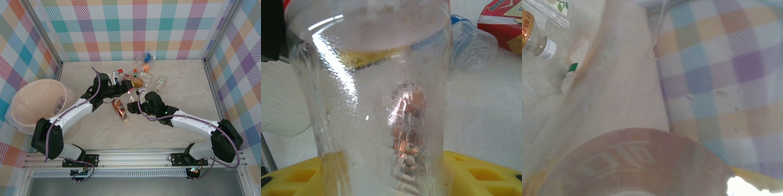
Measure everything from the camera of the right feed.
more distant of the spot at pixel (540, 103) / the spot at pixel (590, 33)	the spot at pixel (590, 33)
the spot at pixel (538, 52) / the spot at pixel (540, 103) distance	3 inches
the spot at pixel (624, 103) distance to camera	9 inches
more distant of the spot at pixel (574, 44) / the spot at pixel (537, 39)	the spot at pixel (574, 44)
